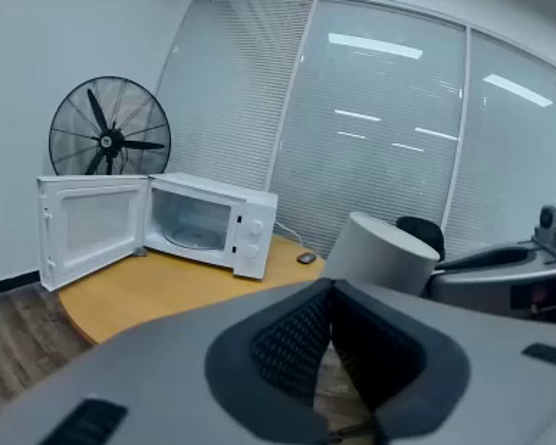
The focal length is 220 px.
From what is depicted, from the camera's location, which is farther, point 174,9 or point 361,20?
point 174,9

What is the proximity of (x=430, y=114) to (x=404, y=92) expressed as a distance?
0.21 meters

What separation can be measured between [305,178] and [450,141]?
914 millimetres

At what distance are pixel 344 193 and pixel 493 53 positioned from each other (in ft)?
4.82

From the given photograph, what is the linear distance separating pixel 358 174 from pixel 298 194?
0.37 meters

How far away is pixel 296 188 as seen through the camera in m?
1.27

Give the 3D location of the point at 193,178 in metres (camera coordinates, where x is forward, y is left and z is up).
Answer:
(0.844, 0.337, 0.162)

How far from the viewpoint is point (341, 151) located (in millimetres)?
1152

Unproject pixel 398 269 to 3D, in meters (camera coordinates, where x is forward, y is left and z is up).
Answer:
(0.126, -0.075, -0.033)

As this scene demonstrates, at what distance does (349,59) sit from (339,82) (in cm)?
17.4

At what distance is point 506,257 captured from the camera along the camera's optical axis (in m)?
0.13

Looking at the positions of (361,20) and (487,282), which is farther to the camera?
(361,20)

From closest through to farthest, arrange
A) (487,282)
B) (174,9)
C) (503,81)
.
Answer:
(487,282) < (503,81) < (174,9)

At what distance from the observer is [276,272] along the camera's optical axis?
82.4 centimetres

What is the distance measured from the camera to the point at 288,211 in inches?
51.46

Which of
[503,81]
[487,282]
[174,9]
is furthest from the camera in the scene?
[174,9]

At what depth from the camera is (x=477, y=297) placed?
0.370 ft

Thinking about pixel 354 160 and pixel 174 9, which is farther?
pixel 174 9

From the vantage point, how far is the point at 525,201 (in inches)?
33.57

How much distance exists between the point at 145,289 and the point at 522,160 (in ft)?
6.50

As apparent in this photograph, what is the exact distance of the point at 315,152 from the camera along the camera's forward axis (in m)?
1.20

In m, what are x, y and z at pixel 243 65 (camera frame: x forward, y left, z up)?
(1.235, 0.279, 1.031)

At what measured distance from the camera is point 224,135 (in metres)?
1.35
